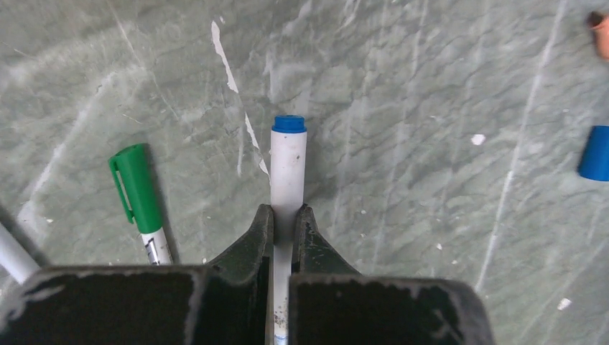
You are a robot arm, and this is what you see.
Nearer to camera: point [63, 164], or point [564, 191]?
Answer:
point [63, 164]
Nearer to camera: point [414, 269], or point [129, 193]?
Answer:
point [129, 193]
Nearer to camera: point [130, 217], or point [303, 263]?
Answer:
point [303, 263]
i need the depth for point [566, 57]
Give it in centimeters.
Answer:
16.6 cm
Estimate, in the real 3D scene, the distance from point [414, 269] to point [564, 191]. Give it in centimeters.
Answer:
10.7 cm
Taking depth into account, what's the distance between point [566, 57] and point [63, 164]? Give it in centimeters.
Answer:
26.0 cm
